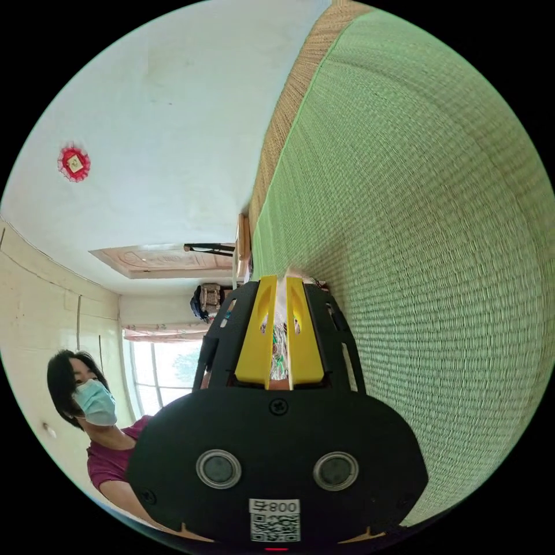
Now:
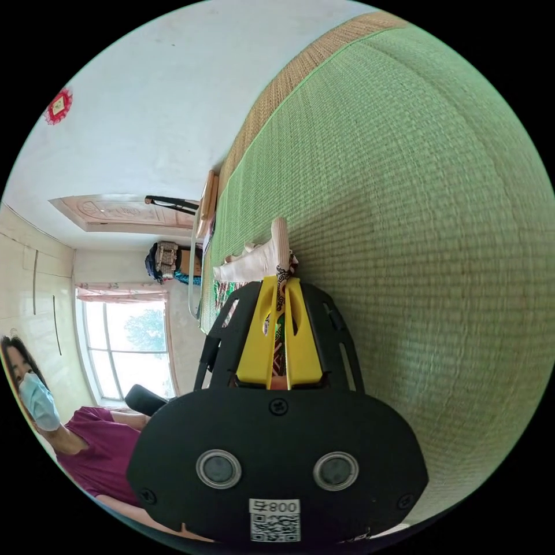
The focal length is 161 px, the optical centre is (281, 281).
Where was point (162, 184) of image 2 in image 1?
[197, 232]
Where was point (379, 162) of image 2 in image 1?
[380, 180]
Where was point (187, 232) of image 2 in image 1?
[227, 272]
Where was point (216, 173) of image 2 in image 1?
[245, 215]
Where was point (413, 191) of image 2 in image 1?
[414, 199]
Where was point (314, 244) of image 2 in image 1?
[342, 268]
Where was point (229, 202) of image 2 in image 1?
[262, 240]
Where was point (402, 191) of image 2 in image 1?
[405, 202]
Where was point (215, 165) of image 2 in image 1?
[243, 208]
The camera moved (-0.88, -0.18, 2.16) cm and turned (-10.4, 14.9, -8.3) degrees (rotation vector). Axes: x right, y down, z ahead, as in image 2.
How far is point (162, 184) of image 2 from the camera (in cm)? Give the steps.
Same point in image 1: (197, 232)
Lens distortion: too large to triangulate
Depth ≈ 88.3 cm
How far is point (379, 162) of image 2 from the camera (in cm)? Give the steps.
Same point in image 1: (380, 180)
Lens distortion: too large to triangulate
Depth ≈ 11.0 cm
